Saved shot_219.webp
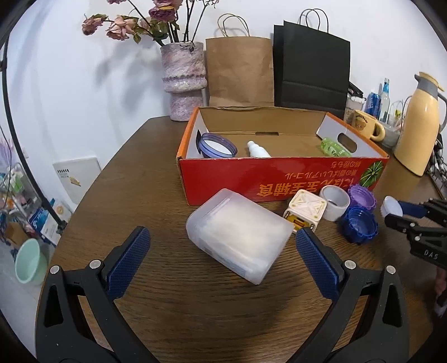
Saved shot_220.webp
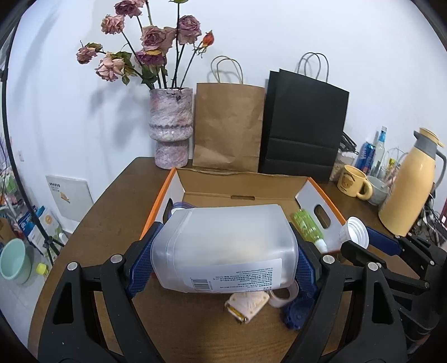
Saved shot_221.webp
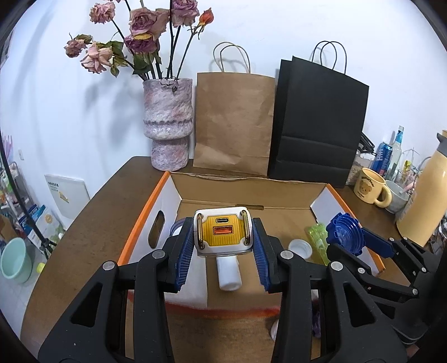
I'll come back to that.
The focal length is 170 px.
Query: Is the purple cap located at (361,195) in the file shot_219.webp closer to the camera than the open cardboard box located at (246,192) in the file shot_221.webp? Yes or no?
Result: yes
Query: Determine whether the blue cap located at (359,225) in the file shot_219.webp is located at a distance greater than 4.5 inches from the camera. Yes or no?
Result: yes
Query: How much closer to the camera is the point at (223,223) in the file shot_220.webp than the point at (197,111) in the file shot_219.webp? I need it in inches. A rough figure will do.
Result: 9
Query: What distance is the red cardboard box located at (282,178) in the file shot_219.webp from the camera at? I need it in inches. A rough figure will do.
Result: 7
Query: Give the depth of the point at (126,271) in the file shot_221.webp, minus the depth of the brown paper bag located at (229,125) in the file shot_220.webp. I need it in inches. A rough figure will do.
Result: -17
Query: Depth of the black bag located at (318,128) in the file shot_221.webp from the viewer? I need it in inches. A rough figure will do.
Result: 14
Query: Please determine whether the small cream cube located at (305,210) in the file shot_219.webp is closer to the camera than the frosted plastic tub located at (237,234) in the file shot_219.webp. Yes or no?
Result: no
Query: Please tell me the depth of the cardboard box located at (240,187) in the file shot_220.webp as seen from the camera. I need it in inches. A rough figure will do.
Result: 16
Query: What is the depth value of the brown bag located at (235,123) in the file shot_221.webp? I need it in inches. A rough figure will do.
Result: 16
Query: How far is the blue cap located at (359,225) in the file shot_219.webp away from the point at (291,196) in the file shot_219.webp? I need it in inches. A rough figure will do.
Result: 4
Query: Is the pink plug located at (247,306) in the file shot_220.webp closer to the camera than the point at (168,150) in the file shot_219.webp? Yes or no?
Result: yes
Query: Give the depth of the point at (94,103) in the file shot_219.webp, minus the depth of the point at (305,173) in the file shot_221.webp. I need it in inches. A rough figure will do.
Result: 3
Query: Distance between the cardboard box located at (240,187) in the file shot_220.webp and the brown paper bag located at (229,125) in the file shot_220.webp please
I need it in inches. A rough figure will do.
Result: 8
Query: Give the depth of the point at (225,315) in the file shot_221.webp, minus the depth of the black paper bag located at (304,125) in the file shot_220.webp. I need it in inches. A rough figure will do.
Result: -12
